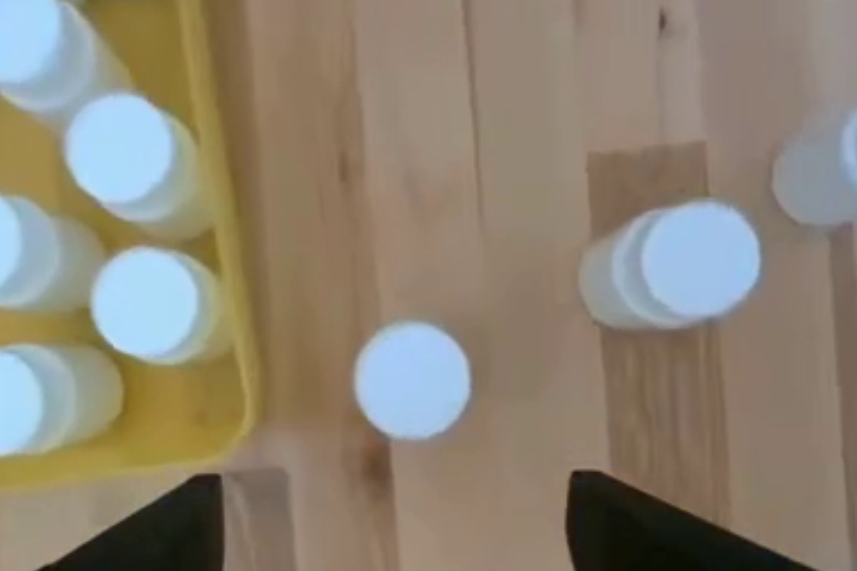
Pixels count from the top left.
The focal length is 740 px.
If the gripper moves left in the camera's view, relative to the small white round-capped pill bottle at (672, 270) is it heading toward it or away from it?
a. away from it
b. toward it
-> a.
If the small white round-capped pill bottle at (672, 270) started tipping sideways toward the cap at (413, 372), which side of the small white round-capped pill bottle at (672, 270), right or left as the camera sees it, would need a brace?
a. left
b. right
-> a.
